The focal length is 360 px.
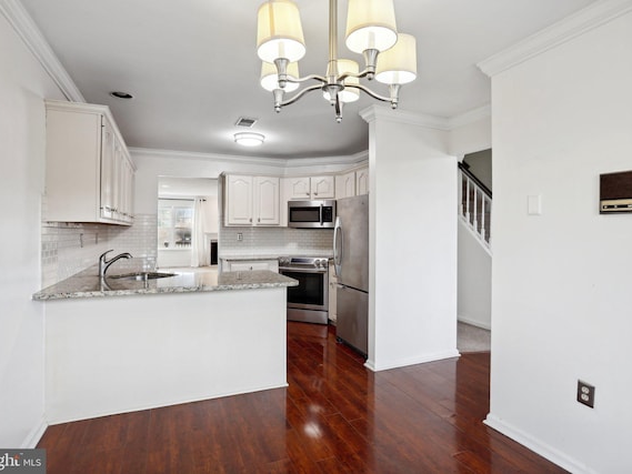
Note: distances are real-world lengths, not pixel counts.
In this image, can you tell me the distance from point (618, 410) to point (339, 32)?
249 cm

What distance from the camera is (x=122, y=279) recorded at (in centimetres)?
329

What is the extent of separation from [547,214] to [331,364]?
233 centimetres

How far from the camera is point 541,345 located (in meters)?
2.11

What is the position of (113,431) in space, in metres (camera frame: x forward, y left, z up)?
(2.33, 1.30, -1.25)

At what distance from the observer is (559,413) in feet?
6.56

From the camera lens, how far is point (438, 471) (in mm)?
1913

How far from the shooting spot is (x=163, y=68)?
2.61 m

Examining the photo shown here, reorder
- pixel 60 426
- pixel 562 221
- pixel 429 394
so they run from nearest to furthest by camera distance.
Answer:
1. pixel 562 221
2. pixel 60 426
3. pixel 429 394

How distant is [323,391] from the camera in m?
2.91

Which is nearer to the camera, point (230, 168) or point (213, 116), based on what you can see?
point (213, 116)

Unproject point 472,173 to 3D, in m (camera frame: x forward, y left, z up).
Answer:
(5.56, -2.47, 1.00)

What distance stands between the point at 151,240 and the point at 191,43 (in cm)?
355

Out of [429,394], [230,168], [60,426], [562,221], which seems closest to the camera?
[562,221]

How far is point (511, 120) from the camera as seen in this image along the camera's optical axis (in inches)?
90.5

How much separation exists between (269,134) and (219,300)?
2325mm

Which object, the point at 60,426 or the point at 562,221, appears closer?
the point at 562,221

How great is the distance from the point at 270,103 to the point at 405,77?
1844 mm

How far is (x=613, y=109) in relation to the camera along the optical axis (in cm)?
177

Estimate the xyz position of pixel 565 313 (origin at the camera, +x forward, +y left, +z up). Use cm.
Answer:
(199, -141, -43)

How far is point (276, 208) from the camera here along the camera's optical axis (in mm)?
5548

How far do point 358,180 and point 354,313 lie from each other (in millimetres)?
1877

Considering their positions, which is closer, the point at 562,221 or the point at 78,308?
the point at 562,221
